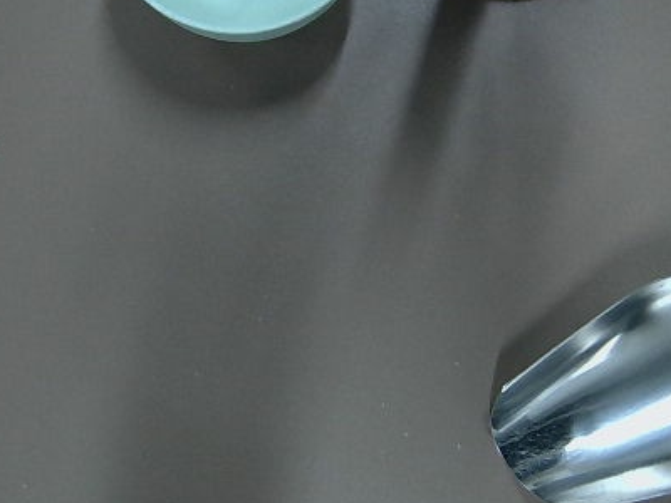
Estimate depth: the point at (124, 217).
412 millimeters

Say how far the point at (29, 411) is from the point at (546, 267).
282 millimeters

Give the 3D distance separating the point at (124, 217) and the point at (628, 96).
278 millimeters

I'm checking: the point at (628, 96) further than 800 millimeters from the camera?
no

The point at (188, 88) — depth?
419 millimeters

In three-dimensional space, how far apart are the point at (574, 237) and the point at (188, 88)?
222 millimeters

